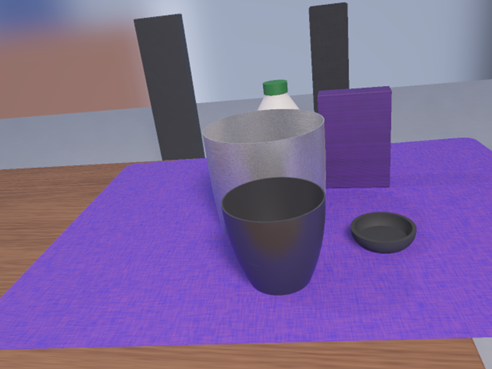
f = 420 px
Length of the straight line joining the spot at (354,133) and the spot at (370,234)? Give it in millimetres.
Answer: 133
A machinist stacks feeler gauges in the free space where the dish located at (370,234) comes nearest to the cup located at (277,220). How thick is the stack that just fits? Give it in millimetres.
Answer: 45
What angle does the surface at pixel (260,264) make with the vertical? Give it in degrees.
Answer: 11
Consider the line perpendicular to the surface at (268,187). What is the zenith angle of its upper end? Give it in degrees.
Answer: 88
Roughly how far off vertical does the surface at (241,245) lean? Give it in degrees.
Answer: 7
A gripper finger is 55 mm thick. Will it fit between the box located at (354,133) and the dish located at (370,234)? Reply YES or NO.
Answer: YES
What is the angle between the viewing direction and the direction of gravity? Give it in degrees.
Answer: 67
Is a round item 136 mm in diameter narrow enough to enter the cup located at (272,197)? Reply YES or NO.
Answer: NO
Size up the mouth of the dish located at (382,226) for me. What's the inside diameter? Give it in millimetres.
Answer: 52
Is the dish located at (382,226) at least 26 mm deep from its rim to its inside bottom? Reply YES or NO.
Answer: NO
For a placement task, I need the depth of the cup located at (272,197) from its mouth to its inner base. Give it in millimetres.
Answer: 71
